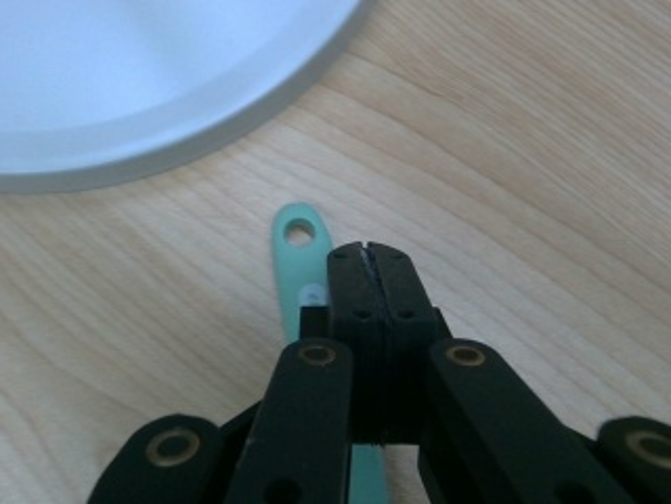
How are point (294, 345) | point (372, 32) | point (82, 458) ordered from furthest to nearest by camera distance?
point (372, 32)
point (82, 458)
point (294, 345)

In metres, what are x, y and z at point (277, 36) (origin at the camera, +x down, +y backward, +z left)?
(-0.059, -0.125, 0.016)

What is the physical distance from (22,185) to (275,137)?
2.69 inches

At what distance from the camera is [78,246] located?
0.391 feet

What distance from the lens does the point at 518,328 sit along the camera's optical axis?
0.120 meters

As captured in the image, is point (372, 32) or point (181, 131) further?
point (372, 32)

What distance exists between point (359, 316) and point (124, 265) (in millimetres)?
72

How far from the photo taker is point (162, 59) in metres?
0.122

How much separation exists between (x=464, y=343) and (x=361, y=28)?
0.105m

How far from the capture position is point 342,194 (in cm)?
12.6

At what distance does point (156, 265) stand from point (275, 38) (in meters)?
0.070

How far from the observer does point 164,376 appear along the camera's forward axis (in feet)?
0.370

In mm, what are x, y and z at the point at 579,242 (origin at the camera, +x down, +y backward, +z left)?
(-3, -127, -67)

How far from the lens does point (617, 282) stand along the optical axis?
0.125m

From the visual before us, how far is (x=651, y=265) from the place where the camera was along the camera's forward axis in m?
0.126

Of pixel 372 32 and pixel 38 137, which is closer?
pixel 38 137

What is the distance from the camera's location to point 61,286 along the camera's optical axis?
116 millimetres
